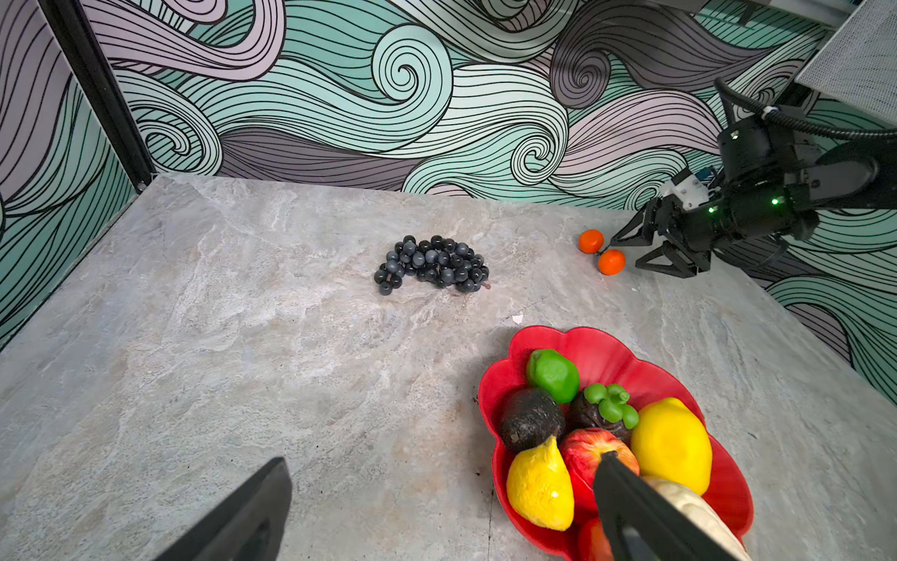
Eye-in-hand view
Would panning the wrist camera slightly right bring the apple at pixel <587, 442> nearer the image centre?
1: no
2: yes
2
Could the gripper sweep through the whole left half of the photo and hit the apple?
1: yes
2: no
2
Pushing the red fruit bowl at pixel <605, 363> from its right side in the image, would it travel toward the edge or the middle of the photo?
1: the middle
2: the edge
1
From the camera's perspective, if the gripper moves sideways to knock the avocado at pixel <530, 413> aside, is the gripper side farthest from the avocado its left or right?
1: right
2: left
2
